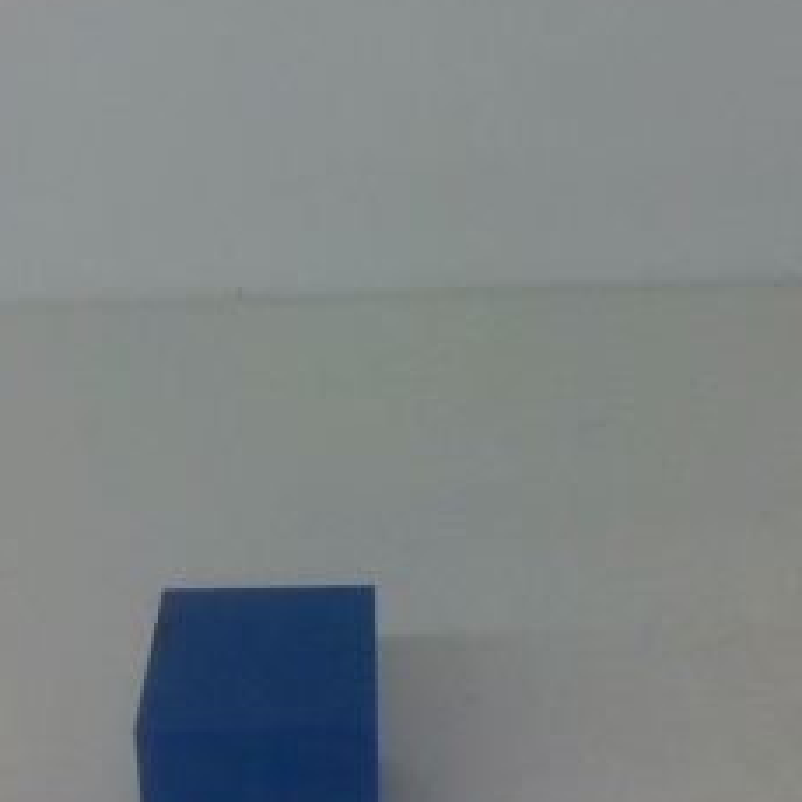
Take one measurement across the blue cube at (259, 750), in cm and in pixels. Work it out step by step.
True span ≈ 4.8 cm
Edges: (138, 753), (376, 748)
Span in the image = sqrt((376 - 138)^2 + (753 - 748)^2) = 238 px
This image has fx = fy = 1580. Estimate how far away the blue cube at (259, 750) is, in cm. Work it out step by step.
Distance = focal length * true span / span in the image = 1580 * 4.8 / 238 = 31.9 cm
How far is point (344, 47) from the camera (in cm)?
60.6
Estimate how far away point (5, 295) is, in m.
0.65
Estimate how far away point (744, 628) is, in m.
0.44
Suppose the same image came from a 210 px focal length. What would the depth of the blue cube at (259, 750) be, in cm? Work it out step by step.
Distance = focal length * true span / span in the image = 210 * 4.8 / 238 = 4.2 cm
